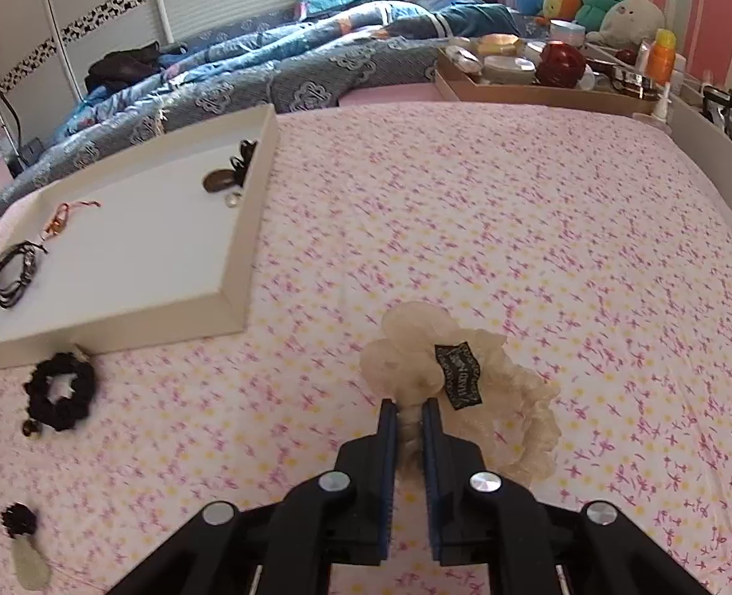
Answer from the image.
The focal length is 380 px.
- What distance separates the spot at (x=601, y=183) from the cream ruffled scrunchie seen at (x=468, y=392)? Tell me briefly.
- About 231mm.
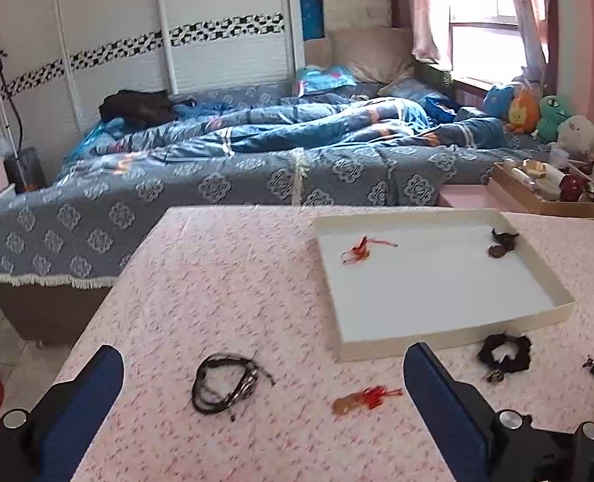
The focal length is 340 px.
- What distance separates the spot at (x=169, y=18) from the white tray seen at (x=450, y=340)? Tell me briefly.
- About 2843mm.
